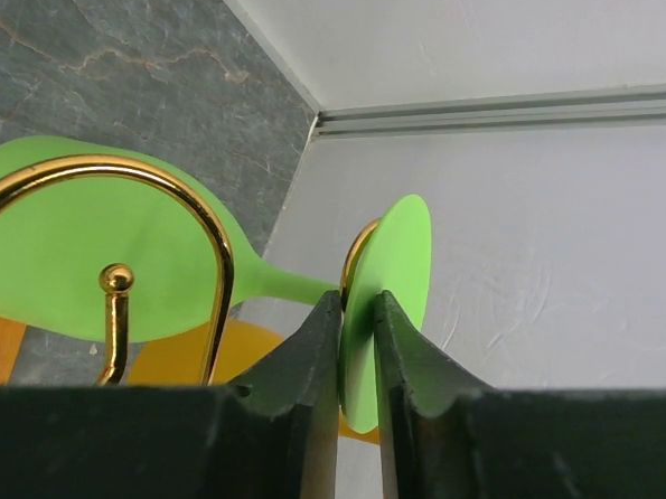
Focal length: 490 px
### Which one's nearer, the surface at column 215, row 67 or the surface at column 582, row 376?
surface at column 582, row 376

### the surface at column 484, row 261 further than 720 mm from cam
No

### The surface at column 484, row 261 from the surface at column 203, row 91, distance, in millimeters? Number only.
344

